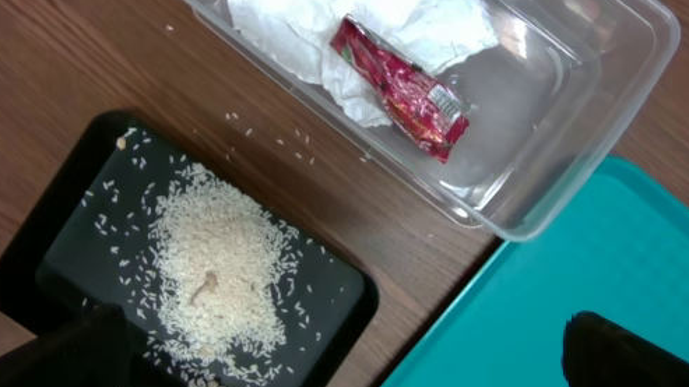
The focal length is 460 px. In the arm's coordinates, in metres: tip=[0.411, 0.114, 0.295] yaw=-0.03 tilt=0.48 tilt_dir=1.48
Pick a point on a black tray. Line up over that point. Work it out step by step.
Black tray: at (57, 271)
Spot straight below the gripper: (339, 216)
Error right in the image: about -0.245 m
Error up in the image: about -0.051 m
Image right, in the arm's axes = (cos(yaw), sin(yaw)) = (cos(-0.03), sin(-0.03)) = (1.000, -0.030)
Image up, in the arm's axes = (-sin(yaw), cos(yaw)) = (0.030, 1.000)
Move = error right * image right + error up * image up = -0.245 * (1.000, -0.030) + (-0.051) * (0.030, 1.000) = (-0.247, -0.044) m
Target = tip + move = (0.411, 0.114) + (-0.247, -0.044) = (0.164, 0.070) m
Distance to move = sqrt((-0.247)^2 + (-0.044)^2) = 0.251 m
Lined up already (within 0.02 m)? 0.251 >= 0.02, so no
